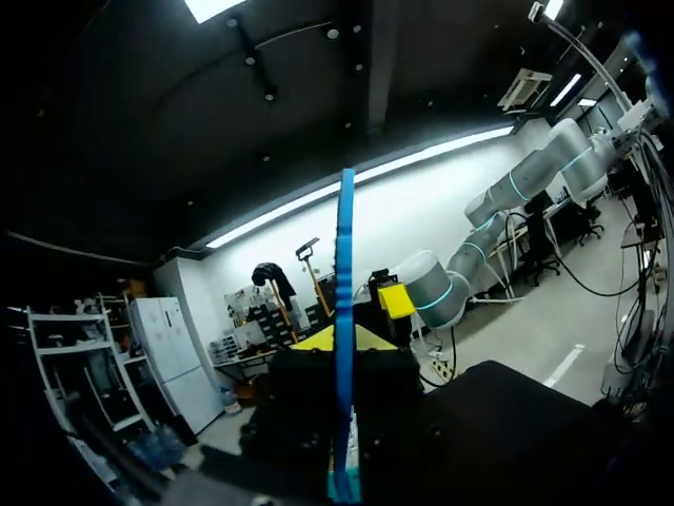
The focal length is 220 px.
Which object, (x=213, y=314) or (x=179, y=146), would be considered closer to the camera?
(x=179, y=146)

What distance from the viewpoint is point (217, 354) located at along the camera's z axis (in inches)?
104.23

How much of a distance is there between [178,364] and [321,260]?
2.55m

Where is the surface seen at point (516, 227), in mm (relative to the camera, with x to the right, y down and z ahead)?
(2875, -341, 2820)

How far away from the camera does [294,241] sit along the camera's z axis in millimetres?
3307

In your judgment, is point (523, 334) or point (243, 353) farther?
point (243, 353)

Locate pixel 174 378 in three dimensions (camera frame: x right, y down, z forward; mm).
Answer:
(-2053, 1602, 1758)

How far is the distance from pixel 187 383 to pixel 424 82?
5.39 m

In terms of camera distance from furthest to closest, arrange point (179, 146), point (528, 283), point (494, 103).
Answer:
1. point (494, 103)
2. point (528, 283)
3. point (179, 146)

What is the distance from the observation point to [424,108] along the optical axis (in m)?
3.06

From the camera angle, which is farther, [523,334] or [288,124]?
[288,124]

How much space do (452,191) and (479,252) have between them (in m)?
3.13

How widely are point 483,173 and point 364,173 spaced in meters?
2.15

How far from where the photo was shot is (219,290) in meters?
3.35

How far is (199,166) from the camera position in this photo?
254.6cm

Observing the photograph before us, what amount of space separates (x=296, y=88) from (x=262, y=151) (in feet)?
3.69

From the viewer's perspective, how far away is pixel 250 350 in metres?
2.72

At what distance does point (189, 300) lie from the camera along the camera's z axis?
106.08 inches

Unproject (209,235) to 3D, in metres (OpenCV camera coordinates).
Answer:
(-2.130, -0.196, 3.093)

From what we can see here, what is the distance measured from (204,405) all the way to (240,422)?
1.954 ft

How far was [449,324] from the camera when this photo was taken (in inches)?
15.80

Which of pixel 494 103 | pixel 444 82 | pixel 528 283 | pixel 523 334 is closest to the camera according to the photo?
pixel 523 334

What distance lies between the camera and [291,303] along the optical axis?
8.389 ft
